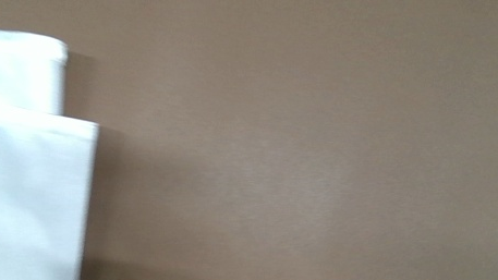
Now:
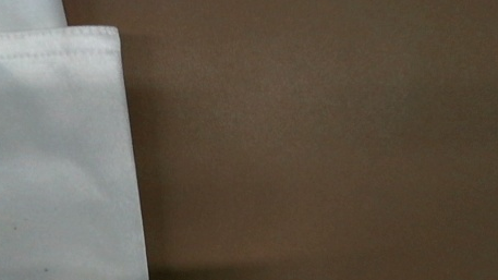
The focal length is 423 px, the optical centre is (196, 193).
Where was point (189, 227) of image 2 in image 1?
out of view
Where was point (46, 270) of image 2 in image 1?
out of view
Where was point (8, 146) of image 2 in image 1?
out of view
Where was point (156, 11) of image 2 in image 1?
[132, 118]
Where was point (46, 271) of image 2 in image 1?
out of view
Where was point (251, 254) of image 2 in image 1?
out of view
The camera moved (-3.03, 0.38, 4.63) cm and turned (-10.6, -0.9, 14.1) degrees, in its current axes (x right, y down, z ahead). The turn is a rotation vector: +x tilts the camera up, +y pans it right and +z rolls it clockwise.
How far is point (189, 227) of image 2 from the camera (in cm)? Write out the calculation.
Same point in image 1: out of view, so can't triangulate
Depth by eye ≈ 20.4 cm
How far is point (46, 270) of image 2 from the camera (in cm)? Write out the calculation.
Same point in image 1: out of view, so can't triangulate
Depth by eye ≈ 20.0 cm
